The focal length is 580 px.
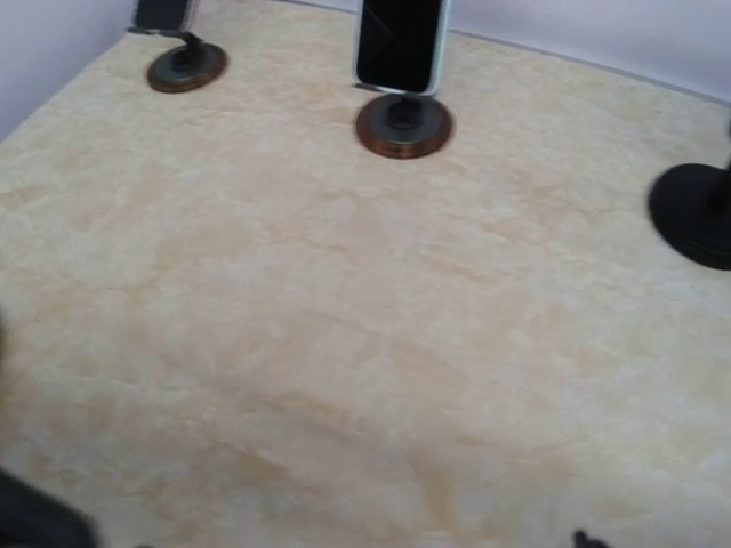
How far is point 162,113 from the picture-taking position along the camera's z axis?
1.872 ft

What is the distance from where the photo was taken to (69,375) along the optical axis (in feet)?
1.285

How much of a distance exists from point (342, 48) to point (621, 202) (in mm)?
347

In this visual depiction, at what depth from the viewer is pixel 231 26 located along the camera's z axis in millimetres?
672

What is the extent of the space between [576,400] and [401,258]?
16.5 cm

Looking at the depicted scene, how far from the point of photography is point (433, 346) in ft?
1.305

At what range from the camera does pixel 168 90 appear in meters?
0.592

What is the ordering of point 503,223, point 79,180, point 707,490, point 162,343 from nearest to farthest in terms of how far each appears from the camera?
point 707,490 < point 162,343 < point 503,223 < point 79,180

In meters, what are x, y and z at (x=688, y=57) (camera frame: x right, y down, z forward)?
(0.363, -0.240, 0.570)

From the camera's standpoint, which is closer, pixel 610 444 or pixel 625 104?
pixel 610 444

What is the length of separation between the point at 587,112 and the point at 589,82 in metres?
0.055

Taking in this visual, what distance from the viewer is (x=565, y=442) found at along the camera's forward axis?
1.153 feet

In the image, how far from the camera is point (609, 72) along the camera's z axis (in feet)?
1.936

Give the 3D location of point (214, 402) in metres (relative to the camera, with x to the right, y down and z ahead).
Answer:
(-0.097, 0.085, 0.377)

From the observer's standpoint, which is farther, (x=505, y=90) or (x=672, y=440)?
(x=505, y=90)

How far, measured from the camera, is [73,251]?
46.2 cm

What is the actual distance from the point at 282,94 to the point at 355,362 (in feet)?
1.041

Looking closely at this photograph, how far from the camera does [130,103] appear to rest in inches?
23.06

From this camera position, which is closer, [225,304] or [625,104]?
[225,304]

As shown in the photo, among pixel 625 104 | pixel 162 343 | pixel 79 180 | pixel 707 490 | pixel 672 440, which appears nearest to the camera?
pixel 707 490

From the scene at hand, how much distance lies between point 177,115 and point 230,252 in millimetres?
201

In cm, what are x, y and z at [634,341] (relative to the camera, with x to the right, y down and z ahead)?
(19.7, 4.8, 39.2)

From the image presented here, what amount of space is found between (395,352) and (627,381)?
161 mm
